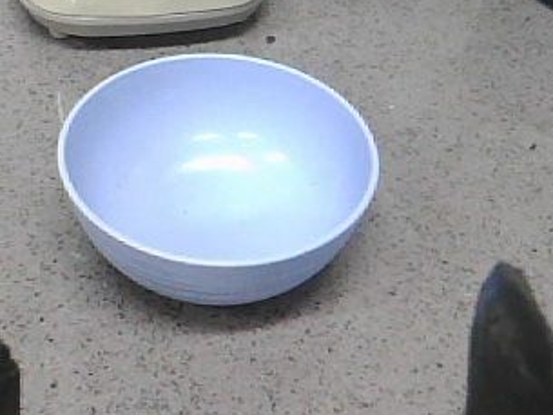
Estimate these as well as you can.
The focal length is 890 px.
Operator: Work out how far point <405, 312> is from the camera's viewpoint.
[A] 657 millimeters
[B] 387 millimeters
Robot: [B]
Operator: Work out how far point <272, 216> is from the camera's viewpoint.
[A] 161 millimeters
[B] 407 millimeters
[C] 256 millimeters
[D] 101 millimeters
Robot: [B]
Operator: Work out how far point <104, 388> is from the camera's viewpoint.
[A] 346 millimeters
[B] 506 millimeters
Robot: [A]
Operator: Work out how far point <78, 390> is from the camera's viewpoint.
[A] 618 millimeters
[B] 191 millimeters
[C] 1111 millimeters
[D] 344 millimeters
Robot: [D]
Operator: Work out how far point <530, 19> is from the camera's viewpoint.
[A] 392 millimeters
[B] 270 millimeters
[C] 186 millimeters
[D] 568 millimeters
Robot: [D]
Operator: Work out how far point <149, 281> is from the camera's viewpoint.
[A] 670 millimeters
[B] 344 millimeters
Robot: [B]
